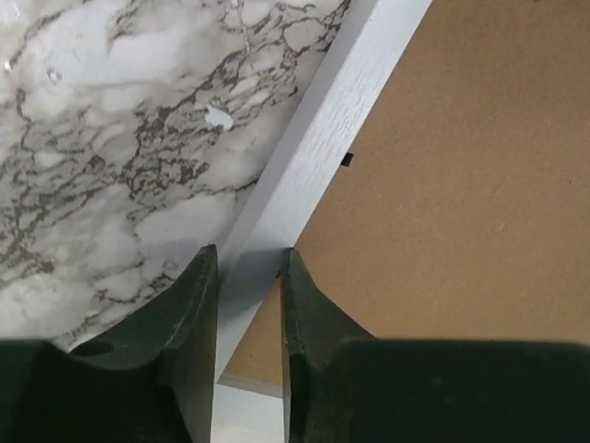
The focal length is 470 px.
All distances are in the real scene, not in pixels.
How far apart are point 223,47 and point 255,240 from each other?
0.057 meters

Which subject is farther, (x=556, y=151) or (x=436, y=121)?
(x=556, y=151)

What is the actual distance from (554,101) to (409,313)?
0.306 ft

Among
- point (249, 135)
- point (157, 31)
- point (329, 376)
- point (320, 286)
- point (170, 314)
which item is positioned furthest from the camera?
point (320, 286)

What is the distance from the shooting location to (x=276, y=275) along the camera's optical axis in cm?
15.2

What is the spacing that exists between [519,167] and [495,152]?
0.52 inches

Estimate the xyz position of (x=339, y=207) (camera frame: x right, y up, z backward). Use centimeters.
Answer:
(1.5, 0.5, -15.9)

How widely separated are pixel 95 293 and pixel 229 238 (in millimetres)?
46

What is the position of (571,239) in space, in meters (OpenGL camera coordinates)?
(0.113, -0.007, -0.198)

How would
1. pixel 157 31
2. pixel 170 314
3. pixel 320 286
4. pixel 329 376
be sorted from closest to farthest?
pixel 329 376, pixel 170 314, pixel 157 31, pixel 320 286

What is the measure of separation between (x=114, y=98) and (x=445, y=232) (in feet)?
0.404

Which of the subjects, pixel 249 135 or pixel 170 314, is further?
pixel 249 135

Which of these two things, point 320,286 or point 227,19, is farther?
point 320,286

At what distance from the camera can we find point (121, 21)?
0.120m

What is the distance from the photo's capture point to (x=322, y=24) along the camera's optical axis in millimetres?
139

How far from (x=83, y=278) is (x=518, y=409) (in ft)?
0.454

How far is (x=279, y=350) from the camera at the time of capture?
17.4 cm

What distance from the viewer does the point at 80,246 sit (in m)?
0.140

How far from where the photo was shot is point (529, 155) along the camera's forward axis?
0.573ft

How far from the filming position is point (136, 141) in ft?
0.439

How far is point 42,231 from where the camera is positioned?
5.30 inches

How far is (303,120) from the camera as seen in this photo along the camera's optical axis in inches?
5.52

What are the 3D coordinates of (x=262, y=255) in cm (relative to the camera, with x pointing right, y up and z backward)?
(-1.0, -1.0, -14.7)
